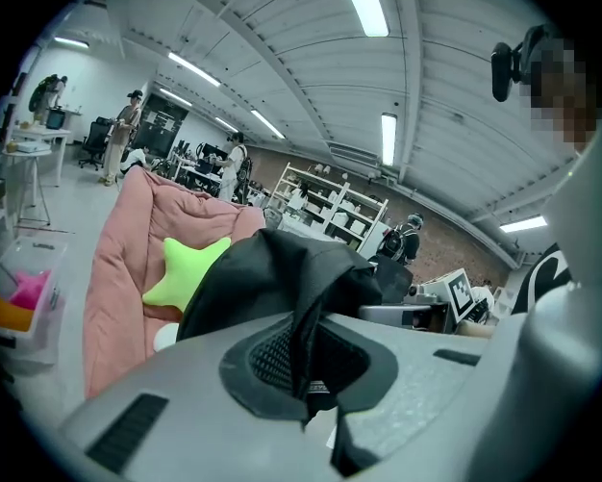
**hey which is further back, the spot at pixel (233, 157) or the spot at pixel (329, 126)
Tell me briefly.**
The spot at pixel (329, 126) is farther.

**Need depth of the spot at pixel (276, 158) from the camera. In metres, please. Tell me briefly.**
It's 4.71 meters away.

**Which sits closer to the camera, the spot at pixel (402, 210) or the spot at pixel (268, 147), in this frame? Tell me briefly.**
Looks like the spot at pixel (402, 210).

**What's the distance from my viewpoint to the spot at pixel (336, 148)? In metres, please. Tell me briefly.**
Somewhere near 3.31 meters.

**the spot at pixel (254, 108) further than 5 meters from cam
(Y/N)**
N

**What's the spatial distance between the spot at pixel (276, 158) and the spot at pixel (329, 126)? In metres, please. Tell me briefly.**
It's about 2.44 meters.

